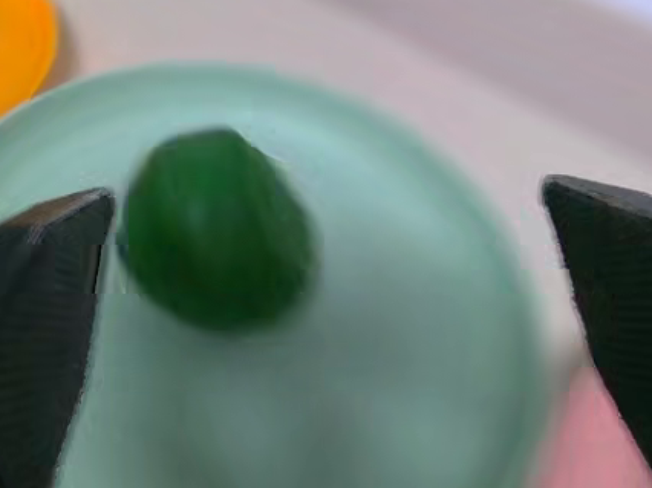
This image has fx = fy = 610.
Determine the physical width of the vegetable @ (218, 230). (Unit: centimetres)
5.8 centimetres.
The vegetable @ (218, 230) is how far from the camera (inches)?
6.0 inches.
